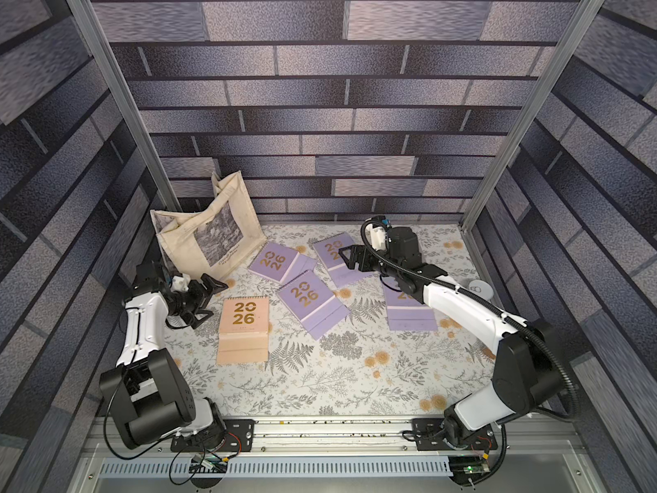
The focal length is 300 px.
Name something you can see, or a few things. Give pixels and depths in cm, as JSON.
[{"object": "aluminium base rail", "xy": [250, 444], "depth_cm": 74.4}]
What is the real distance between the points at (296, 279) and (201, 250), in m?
0.331
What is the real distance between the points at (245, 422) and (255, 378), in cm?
11.2
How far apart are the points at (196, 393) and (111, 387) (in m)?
0.466
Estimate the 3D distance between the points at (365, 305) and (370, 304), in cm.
1.7
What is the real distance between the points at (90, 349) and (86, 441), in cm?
23.0
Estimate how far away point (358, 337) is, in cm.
92.8
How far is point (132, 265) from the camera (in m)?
0.936
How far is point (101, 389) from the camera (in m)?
0.408
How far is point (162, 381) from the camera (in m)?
0.430
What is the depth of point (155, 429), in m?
0.432
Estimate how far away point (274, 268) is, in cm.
107.6
